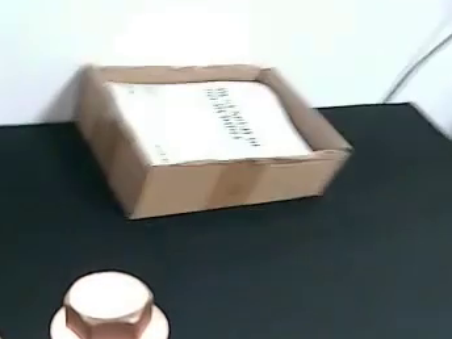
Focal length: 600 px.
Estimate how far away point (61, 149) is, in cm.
49.6
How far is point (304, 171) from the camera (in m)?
0.523
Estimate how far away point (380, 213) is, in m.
0.573
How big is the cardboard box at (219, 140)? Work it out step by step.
True size ≈ 24.5 cm
Opposite edges: (88, 142), (345, 139)
Size in pixels = √((345 - 88)² + (142 - 139)²) = 257 px
